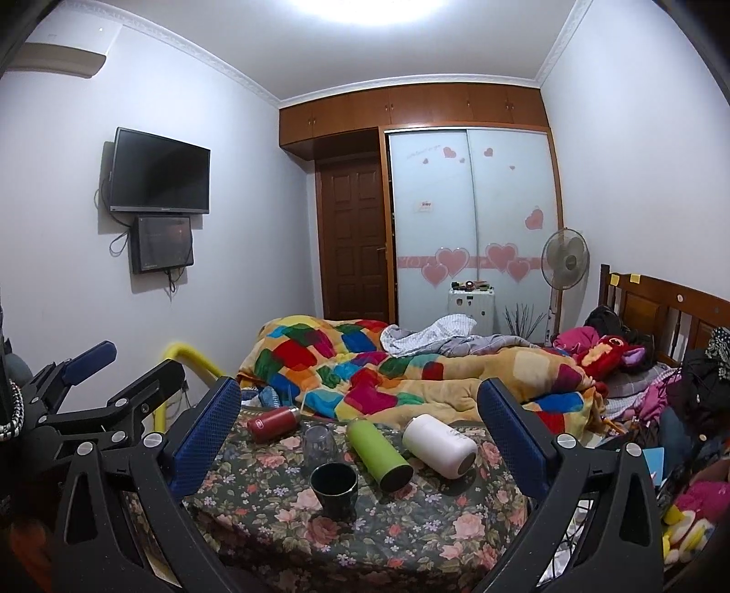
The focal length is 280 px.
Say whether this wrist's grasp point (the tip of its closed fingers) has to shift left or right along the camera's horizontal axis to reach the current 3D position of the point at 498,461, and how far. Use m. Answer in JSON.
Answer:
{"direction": "right", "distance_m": 0.300}

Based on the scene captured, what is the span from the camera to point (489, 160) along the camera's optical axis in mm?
1981

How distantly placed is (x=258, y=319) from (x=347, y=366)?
1.37m

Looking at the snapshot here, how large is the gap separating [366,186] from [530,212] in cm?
173.7

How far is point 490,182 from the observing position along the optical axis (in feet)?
6.64

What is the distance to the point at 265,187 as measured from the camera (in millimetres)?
2297

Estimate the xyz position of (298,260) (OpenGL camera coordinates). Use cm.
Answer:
(-61.8, 44.4, -296.2)

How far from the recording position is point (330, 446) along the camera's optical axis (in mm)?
481

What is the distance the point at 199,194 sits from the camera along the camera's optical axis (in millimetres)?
1450

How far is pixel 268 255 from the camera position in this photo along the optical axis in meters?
2.40

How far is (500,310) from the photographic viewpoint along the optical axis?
7.182ft

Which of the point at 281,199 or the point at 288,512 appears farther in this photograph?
the point at 281,199

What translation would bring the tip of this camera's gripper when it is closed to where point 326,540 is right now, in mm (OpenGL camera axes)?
(-46, -334, -190)

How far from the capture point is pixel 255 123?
2.03 metres

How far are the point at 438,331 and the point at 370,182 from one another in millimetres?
2210

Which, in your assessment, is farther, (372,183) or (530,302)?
(372,183)

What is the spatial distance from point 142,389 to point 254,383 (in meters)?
1.08

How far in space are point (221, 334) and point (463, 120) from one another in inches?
102.19

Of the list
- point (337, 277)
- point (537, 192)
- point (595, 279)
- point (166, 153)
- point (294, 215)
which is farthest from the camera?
point (337, 277)

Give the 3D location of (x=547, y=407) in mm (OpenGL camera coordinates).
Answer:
(558, -309, -641)

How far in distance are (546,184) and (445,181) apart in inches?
36.46

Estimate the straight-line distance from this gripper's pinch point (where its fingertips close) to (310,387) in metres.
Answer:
0.88

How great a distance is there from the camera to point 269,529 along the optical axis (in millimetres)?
336

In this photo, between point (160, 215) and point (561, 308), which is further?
point (561, 308)

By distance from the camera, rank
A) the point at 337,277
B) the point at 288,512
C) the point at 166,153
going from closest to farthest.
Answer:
the point at 288,512 → the point at 166,153 → the point at 337,277

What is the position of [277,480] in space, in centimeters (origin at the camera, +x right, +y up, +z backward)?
(-15.3, -34.9, -45.6)

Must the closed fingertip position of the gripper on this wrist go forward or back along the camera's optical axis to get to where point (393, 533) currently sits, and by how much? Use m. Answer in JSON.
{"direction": "forward", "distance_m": 0.198}
